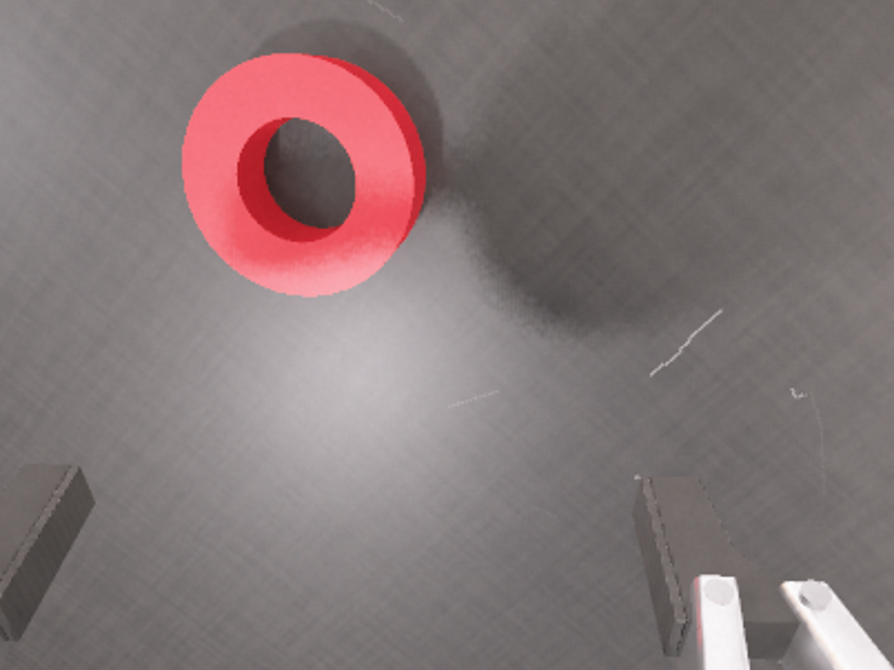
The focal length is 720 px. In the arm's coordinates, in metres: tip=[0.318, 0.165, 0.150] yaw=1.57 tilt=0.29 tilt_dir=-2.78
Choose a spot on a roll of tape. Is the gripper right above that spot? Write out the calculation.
Roll of tape: pixel (247, 198)
Where the gripper would land: (429, 340)
Offset right in the image: about -0.047 m
Offset up in the image: about 0.043 m
Image right, in the arm's axes = (cos(yaw), sin(yaw)) = (cos(1.57), sin(1.57)) = (0.001, 1.000)
Image up, in the arm's axes = (-sin(yaw), cos(yaw)) = (-1.000, 0.001)
Move = offset right * image right + offset up * image up = -0.047 * (0.001, 1.000) + 0.043 * (-1.000, 0.001) = (-0.043, -0.047) m
New position = tip + move = (0.318, 0.165) + (-0.043, -0.047) = (0.275, 0.118) m
Length of the move = sqrt((-0.043)^2 + (-0.047)^2) = 0.064 m
Lined up (within 0.02 m)? 0.064 >= 0.02, so no
